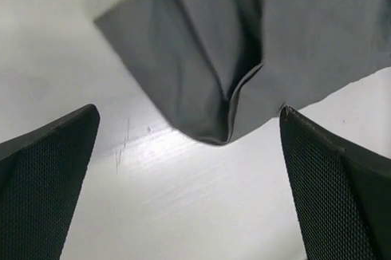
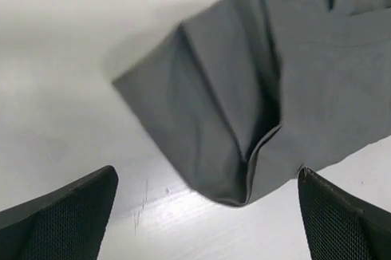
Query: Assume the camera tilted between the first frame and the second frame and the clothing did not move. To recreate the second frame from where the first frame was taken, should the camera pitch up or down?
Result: Up.
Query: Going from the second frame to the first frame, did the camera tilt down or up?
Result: Down.
